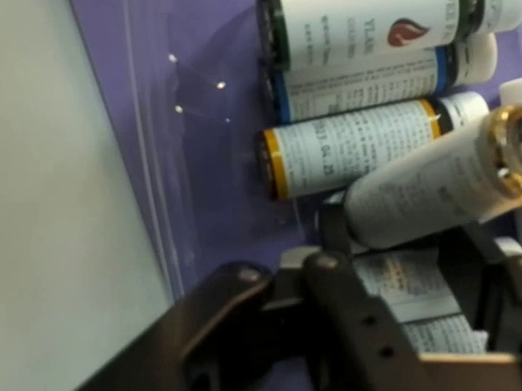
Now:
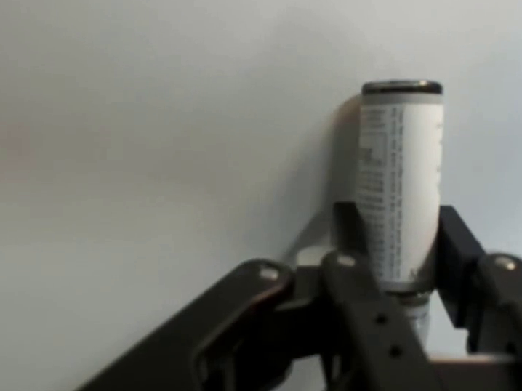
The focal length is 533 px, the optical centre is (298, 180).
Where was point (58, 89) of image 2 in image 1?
out of view
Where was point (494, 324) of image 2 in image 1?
on the gripper
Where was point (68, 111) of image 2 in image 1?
out of view
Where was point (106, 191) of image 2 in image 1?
out of view
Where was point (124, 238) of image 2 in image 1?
out of view
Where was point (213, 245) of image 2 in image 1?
out of view
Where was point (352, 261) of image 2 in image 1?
on the gripper
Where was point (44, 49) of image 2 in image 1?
out of view
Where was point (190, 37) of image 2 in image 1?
out of view
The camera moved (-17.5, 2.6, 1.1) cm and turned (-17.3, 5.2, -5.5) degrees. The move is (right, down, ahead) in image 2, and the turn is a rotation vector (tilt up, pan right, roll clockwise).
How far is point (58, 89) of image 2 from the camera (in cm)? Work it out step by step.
In image 1: out of view, so can't triangulate
Depth by eye: about 14.8 cm
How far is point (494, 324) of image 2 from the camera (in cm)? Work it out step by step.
In image 1: it moves with the camera, so can't triangulate
Depth by eye: about 11.8 cm
